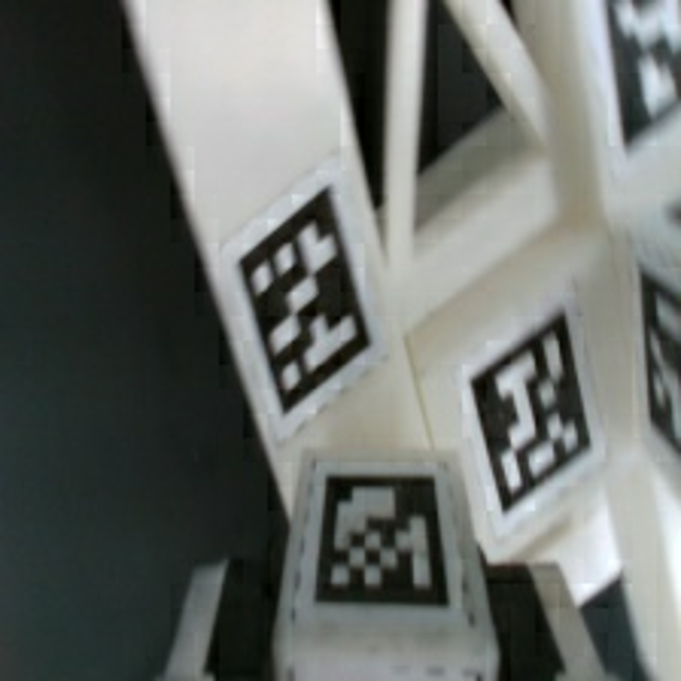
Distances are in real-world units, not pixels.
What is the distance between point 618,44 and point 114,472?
0.641ft

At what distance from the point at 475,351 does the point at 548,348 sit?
15 mm

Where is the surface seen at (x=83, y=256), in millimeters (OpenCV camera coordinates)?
(-98, -16, 180)

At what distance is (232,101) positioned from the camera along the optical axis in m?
0.085

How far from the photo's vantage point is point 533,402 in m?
0.099

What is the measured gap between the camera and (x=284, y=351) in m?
0.094

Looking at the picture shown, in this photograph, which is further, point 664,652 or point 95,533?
point 95,533

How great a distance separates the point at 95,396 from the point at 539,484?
16.8 centimetres

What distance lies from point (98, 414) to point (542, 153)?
17.4 cm

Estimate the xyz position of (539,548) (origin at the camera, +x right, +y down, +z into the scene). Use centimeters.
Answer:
(7.5, 4.7, 18.7)

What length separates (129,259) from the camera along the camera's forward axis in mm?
181

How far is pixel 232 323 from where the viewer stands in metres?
0.093

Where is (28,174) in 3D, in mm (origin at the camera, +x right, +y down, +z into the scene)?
(-114, -32, 173)

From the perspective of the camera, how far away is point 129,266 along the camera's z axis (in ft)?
0.596

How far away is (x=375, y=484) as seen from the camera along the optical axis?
75mm

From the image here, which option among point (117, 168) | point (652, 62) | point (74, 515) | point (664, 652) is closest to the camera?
point (652, 62)

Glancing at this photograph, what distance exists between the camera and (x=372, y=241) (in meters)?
0.091

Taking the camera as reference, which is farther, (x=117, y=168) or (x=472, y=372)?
(x=117, y=168)

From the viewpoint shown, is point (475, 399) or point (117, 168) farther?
point (117, 168)

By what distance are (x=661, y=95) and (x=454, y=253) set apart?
40 mm

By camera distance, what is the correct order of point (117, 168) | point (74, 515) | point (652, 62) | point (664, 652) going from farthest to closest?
point (74, 515)
point (117, 168)
point (664, 652)
point (652, 62)

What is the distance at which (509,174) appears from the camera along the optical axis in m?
0.101

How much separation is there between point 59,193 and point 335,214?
134 mm
